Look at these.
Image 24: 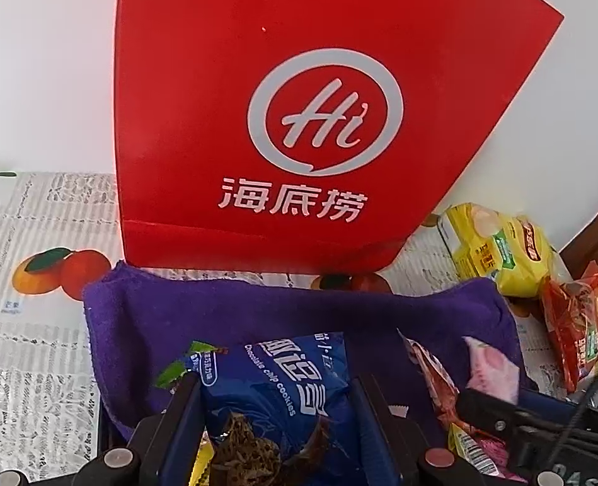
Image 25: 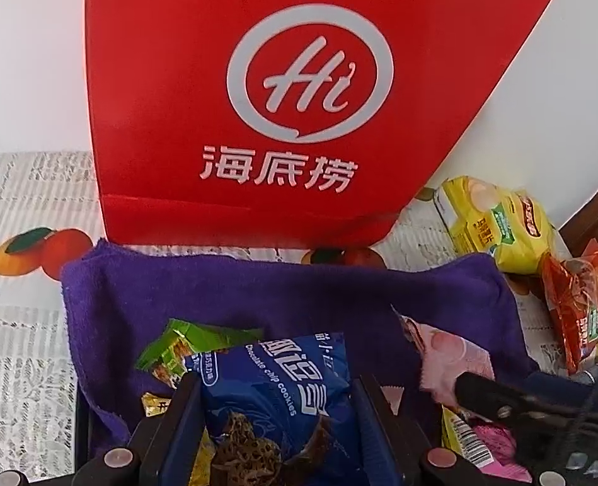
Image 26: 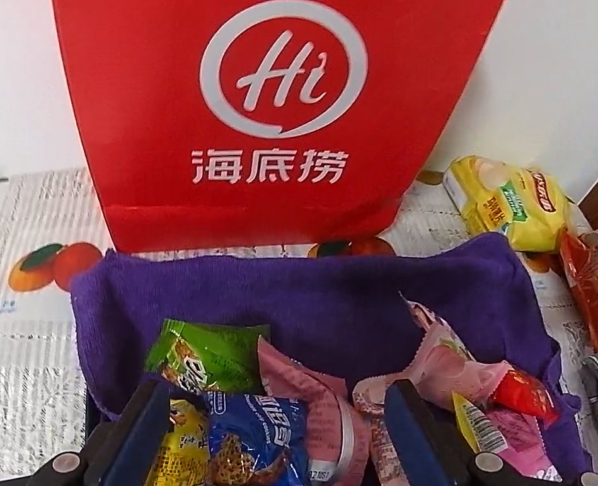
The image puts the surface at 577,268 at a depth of thirty-three centimetres.
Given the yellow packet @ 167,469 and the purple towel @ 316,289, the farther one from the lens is the purple towel.
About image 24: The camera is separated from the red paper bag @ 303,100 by nineteen centimetres.
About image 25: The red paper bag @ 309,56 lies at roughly seventeen centimetres from the camera.
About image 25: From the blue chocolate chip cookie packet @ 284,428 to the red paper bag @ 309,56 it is sixteen centimetres.
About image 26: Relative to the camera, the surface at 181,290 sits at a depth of twenty-four centimetres.
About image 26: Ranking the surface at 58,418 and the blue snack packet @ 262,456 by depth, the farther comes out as the surface at 58,418.
